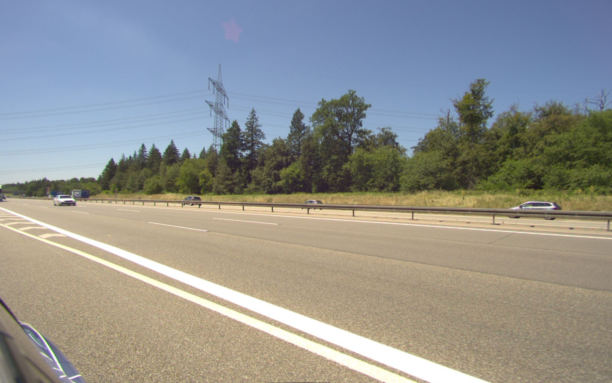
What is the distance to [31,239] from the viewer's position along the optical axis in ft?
34.5

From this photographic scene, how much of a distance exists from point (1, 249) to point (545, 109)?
263 ft

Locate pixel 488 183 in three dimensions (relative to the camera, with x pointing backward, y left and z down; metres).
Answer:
(-55.19, -32.47, -1.20)

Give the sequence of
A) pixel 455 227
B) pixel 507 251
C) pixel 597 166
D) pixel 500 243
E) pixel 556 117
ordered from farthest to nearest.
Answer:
pixel 556 117, pixel 597 166, pixel 455 227, pixel 500 243, pixel 507 251

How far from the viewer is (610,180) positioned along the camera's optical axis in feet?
145

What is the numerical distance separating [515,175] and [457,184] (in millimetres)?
8795

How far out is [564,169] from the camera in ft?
161

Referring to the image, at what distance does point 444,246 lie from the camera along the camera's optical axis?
8.36m

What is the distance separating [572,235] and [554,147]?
50594mm

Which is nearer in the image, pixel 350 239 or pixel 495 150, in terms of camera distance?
pixel 350 239

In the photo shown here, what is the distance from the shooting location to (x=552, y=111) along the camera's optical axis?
6418 centimetres

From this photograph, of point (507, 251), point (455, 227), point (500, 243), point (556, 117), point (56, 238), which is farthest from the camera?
point (556, 117)

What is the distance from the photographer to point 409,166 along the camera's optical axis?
197ft

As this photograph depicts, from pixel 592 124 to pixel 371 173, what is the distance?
36240 mm

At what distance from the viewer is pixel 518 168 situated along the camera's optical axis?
51803 mm

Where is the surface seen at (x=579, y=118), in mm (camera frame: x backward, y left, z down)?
(-50991, -44631, -11193)

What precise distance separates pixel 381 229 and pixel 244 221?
765 cm

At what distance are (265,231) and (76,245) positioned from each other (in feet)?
19.6

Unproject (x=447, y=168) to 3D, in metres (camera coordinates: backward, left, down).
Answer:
(-56.43, -25.98, -3.79)

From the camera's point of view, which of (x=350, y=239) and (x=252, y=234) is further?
(x=252, y=234)

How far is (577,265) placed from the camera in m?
6.30

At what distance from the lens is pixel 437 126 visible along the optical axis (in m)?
76.8

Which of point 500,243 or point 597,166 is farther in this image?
point 597,166
